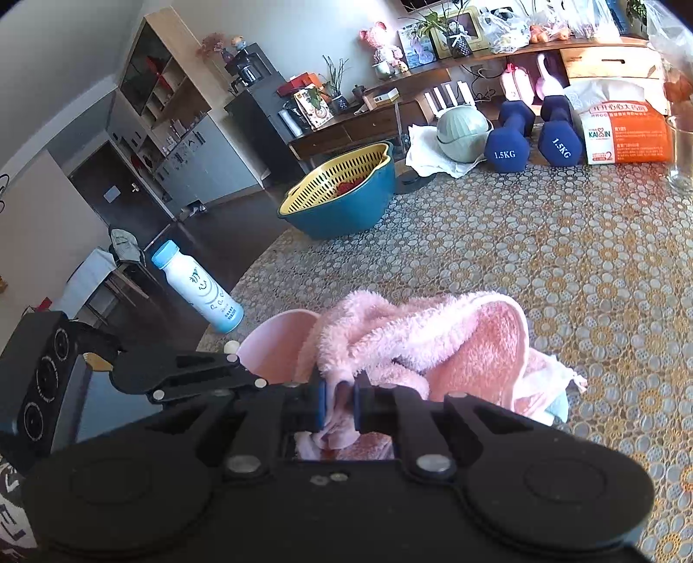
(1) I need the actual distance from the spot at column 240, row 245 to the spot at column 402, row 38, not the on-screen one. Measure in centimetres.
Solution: 175.5 cm
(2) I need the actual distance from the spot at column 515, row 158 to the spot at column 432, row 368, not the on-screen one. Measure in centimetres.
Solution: 32.6 cm
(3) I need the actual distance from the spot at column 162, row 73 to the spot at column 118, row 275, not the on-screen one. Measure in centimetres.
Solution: 205.3 cm
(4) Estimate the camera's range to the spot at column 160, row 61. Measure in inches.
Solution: 84.6 in
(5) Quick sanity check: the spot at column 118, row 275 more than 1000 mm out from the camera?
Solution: yes
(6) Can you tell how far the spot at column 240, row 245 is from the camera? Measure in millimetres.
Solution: 2214 mm
